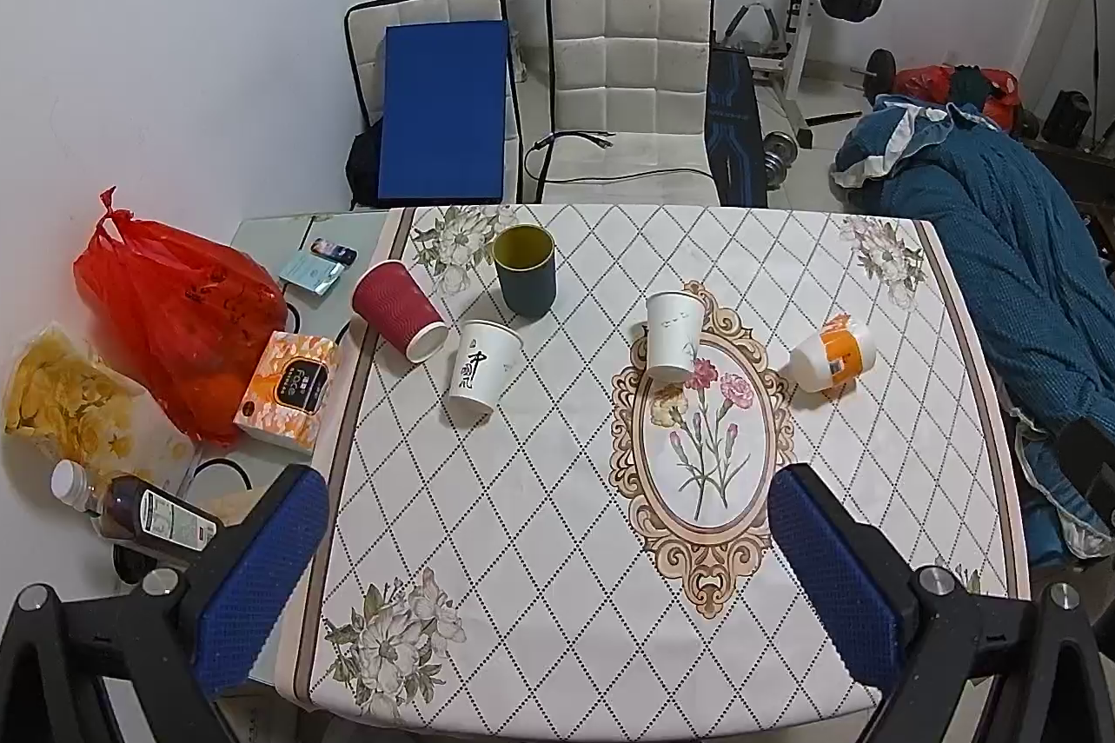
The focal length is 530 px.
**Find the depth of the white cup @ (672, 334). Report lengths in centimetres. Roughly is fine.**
57 cm.

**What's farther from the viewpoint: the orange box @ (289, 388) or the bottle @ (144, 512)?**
The orange box.

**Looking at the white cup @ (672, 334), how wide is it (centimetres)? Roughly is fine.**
6 cm.

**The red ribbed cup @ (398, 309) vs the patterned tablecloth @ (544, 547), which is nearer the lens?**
The patterned tablecloth.

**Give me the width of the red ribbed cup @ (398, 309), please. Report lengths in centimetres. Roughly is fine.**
8 cm.

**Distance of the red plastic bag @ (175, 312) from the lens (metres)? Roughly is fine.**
0.51 m.

